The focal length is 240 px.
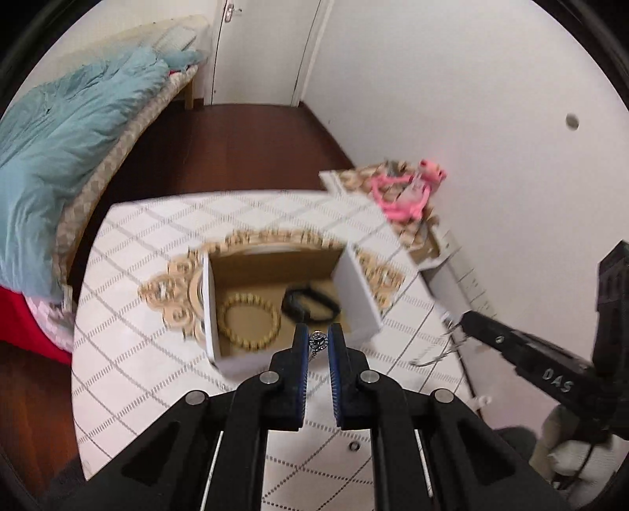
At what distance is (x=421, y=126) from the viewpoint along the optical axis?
0.804 meters

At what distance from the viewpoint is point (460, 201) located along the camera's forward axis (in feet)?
2.336

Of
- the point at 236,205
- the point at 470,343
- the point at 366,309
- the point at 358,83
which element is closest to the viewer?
the point at 366,309

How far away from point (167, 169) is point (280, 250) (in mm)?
1233

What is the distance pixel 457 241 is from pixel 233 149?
4.375 ft

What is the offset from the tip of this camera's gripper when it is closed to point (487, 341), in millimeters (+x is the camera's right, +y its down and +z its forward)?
(123, 19, 4)

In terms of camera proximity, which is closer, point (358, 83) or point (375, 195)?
point (375, 195)

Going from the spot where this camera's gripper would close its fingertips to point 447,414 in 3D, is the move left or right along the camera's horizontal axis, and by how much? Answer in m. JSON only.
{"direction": "right", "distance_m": 0.037}

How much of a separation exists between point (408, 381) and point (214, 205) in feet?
1.368

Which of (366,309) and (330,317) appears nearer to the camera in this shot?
(366,309)

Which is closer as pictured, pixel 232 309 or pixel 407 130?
pixel 232 309

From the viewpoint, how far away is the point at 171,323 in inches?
10.13

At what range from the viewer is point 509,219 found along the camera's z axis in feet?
1.785

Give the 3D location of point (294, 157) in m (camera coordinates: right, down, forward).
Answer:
(-0.138, -0.688, 1.403)

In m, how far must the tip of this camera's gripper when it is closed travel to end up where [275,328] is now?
0.167

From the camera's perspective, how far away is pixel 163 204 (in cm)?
36.2

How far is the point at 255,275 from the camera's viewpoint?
0.303 meters

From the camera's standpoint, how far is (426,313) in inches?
14.38

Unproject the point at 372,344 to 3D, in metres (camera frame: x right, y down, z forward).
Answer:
(0.076, 0.106, 0.311)

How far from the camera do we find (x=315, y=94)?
1.705 meters

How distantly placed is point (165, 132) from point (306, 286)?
179.6 centimetres

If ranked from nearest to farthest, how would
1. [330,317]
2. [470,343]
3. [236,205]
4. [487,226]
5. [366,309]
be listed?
[366,309]
[330,317]
[236,205]
[487,226]
[470,343]

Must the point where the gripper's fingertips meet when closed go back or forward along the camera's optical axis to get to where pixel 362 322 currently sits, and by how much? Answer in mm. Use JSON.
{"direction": "forward", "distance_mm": 152}

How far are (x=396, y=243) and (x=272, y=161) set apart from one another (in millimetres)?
1130

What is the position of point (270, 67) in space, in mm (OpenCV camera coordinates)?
(-411, -1807, 1595)

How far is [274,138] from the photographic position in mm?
1501

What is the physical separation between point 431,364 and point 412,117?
0.980 metres
